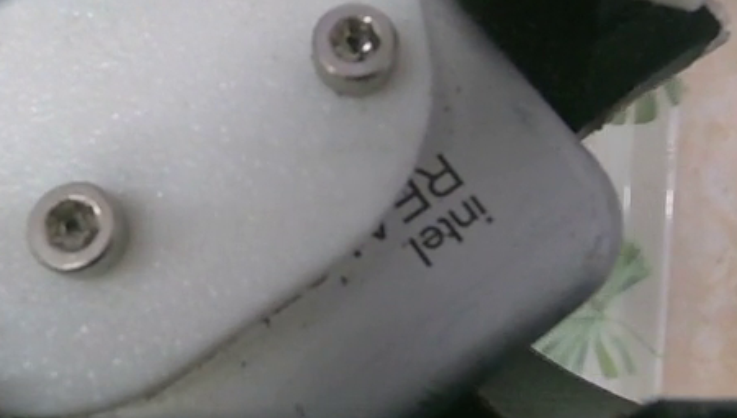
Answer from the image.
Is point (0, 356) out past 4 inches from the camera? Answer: No.
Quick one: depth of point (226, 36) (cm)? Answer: Roughly 4.5 centimeters from the viewpoint.
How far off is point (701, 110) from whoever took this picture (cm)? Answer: Roughly 27.8 centimeters.
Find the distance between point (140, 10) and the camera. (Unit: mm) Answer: I'd say 44 millimeters.
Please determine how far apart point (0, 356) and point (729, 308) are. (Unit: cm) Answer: That's roughly 31.6 centimeters.
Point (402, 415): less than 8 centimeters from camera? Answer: Yes.
